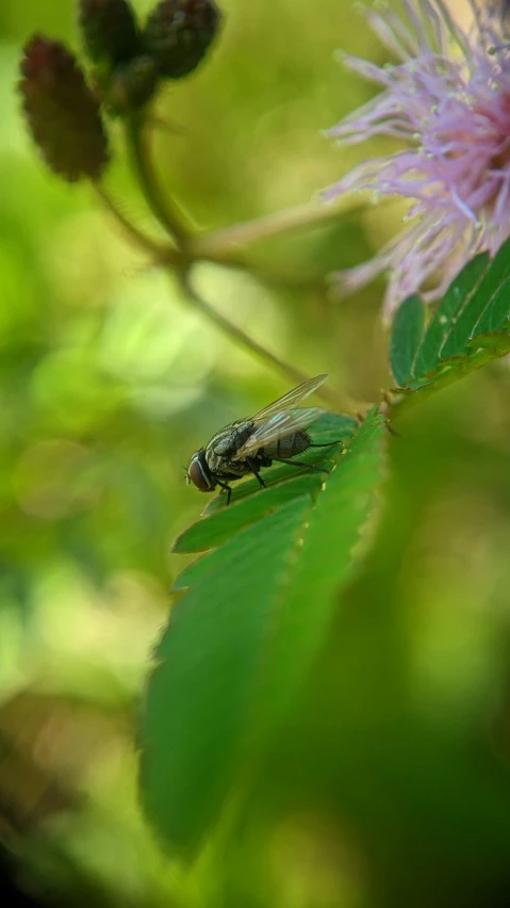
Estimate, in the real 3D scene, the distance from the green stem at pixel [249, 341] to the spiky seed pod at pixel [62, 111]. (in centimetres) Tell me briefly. About 1.5cm apart.
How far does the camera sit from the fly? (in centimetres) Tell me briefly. About 5.5cm.
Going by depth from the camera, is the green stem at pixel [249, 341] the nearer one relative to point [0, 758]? yes
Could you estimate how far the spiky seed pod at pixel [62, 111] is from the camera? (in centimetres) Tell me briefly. Looks like 6.4cm.
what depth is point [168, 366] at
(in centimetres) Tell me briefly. It's 8.6cm away.
